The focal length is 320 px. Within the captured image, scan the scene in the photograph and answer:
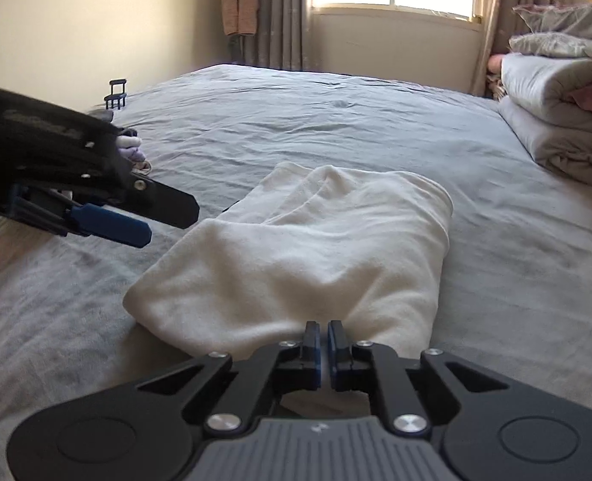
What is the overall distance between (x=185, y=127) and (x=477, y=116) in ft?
2.54

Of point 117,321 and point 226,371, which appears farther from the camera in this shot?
point 117,321

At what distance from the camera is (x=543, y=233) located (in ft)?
0.91

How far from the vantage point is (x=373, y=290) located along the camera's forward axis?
0.17 meters

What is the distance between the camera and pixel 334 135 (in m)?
0.52

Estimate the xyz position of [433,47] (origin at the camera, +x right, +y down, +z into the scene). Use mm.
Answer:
(956, -1406, 1826)

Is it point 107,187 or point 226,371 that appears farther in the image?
point 107,187

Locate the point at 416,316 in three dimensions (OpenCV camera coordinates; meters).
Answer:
(0.061, 0.038, 0.150)

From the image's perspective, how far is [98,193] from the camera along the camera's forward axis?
10.4 cm

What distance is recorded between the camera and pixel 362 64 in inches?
83.63

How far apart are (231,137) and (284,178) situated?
24.9cm

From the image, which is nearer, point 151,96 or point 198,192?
point 198,192

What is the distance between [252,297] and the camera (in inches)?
6.33

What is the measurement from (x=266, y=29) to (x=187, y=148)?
89.37 inches

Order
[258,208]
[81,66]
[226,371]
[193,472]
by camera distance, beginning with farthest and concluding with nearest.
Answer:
[81,66] → [258,208] → [226,371] → [193,472]

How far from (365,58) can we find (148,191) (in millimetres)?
2457

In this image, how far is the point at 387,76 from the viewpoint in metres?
2.09

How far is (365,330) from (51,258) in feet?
1.00

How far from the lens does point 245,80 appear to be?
1.19 meters

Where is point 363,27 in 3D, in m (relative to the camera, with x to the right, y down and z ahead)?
(0.473, -1.603, 1.961)

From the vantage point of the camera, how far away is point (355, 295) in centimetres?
15.8

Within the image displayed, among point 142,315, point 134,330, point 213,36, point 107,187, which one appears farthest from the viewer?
point 213,36

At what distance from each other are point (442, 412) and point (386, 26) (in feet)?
8.27
